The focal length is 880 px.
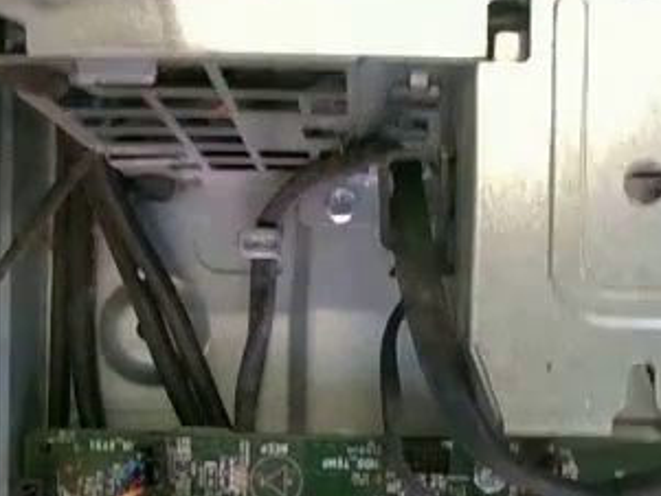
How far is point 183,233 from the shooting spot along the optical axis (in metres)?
0.225

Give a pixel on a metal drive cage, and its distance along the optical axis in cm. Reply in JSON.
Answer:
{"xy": [637, 159], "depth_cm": 12.4}

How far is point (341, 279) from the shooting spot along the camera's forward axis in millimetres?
220

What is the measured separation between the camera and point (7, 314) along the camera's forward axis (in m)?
0.201

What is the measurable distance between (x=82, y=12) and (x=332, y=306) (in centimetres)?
10.8

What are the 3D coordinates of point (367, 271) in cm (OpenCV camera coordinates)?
(0.9, 0.6, 22.0)

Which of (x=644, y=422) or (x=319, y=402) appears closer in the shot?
(x=644, y=422)

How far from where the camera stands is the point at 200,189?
0.226 m

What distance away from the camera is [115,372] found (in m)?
0.221

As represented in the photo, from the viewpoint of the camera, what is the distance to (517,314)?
12.2 centimetres

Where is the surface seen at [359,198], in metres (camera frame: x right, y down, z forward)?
(0.007, -0.012, 0.219)

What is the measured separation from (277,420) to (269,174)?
61 mm

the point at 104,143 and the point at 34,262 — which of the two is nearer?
the point at 104,143

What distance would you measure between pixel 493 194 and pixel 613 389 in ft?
0.107

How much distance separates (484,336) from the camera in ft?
0.401

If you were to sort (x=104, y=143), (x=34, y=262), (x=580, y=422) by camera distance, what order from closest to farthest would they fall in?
(x=580, y=422), (x=104, y=143), (x=34, y=262)

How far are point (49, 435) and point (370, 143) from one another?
10.2 cm

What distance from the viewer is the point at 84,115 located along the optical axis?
16.5 centimetres
